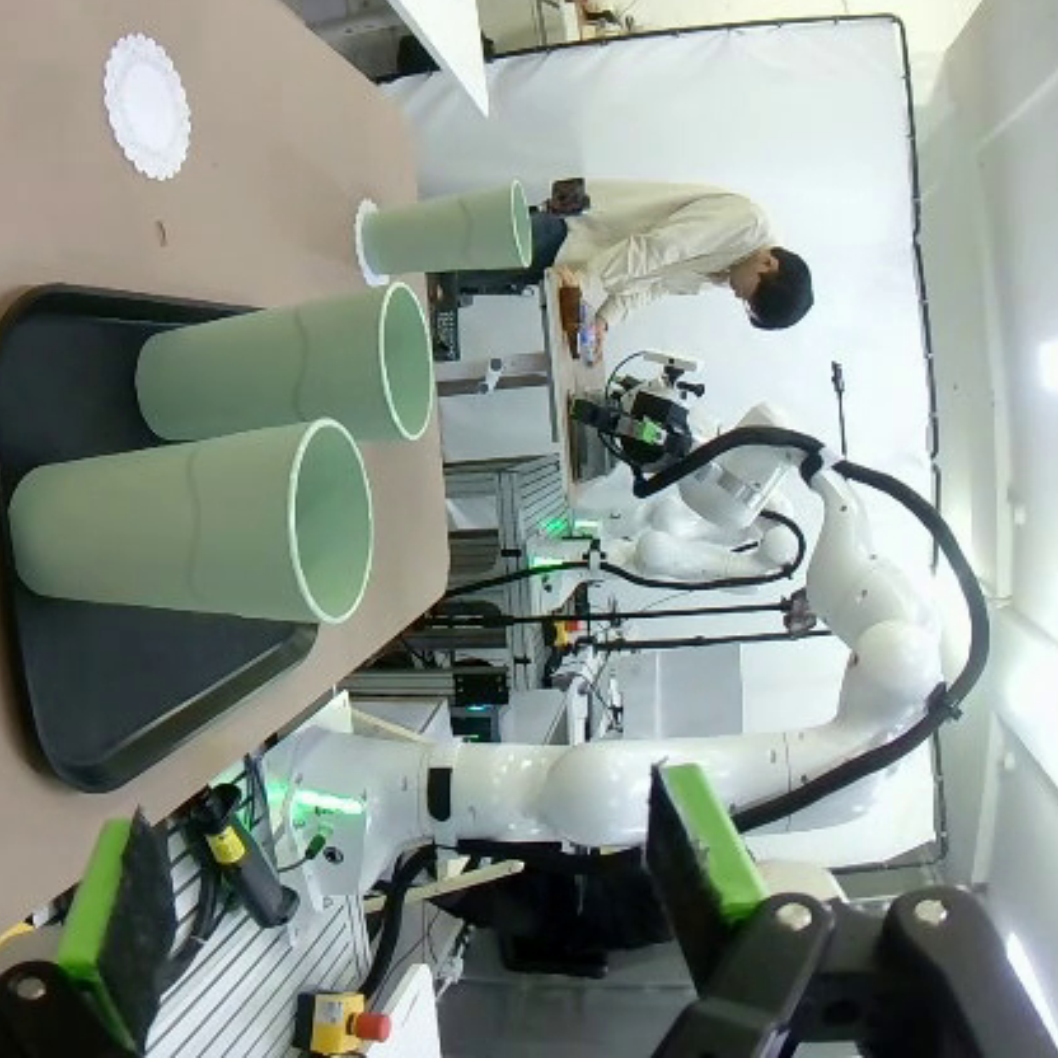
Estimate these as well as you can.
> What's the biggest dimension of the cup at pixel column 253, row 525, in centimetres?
17.0cm
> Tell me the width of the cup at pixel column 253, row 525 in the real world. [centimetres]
6.9cm
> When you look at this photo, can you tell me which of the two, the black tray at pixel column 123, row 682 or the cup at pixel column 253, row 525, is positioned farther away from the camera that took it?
The black tray
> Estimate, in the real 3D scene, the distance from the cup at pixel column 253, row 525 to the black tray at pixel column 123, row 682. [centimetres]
21.2cm
